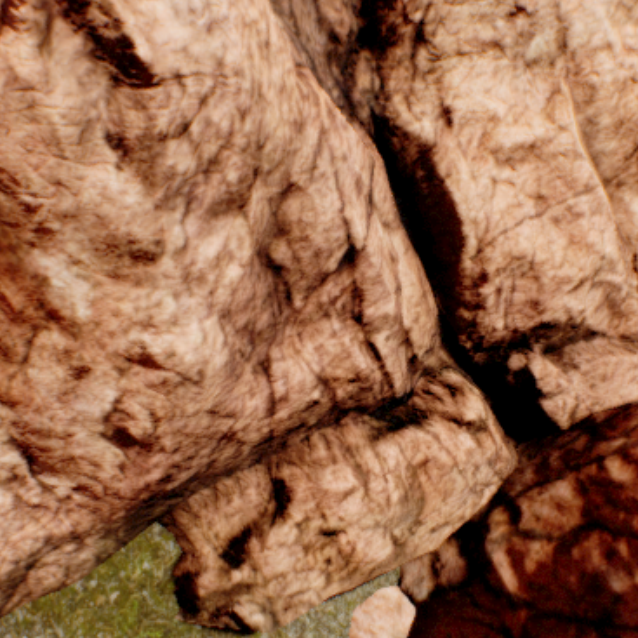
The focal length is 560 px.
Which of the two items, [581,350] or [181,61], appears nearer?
[181,61]

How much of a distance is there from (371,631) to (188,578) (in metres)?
1.66

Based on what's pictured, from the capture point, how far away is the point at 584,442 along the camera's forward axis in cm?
473

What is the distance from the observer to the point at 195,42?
3018 mm

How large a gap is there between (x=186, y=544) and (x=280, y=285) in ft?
7.72

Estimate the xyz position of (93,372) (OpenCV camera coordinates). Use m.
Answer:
(-1.43, 0.37, 3.70)

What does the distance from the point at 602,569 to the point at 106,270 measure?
3.91m

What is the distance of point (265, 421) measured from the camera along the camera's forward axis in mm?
4384

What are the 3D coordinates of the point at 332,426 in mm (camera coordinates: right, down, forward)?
(132, 965, 4804)

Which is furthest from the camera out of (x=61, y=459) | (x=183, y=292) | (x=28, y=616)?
(x=28, y=616)

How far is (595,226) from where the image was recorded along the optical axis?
4.71 metres

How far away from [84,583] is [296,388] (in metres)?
2.46

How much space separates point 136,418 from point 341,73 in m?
2.90

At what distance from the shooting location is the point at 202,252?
350 centimetres

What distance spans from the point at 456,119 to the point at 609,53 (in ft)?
4.57

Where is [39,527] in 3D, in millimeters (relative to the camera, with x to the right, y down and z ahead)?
(-2149, 1637, 4343)

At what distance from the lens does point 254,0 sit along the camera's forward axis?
325 centimetres

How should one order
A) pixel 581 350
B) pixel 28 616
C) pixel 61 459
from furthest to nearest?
1. pixel 581 350
2. pixel 28 616
3. pixel 61 459

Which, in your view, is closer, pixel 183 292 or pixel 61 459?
pixel 183 292

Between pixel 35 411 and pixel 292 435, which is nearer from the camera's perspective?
pixel 35 411

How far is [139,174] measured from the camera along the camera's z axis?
10.4ft

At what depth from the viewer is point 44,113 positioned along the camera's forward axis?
9.64ft

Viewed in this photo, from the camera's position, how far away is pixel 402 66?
440 cm
